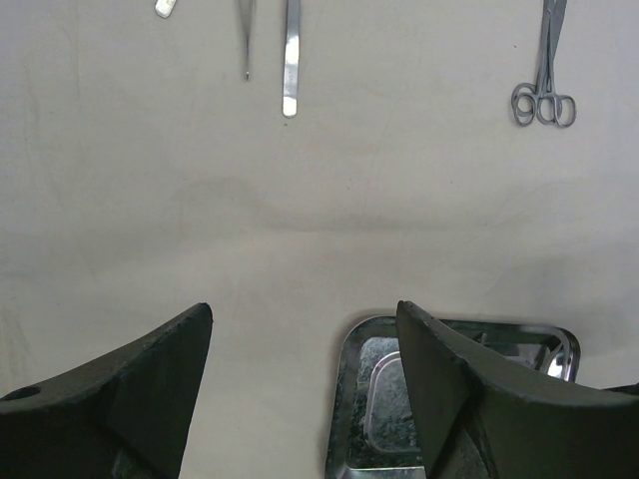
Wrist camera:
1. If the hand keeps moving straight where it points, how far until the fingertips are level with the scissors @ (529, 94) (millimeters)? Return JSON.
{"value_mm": 244}
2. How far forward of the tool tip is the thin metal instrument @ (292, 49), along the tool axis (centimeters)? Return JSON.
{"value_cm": 21.8}
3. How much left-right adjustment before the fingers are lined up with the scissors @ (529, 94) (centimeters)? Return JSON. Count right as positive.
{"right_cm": 19.0}
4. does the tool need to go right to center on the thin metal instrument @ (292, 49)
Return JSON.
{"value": false}
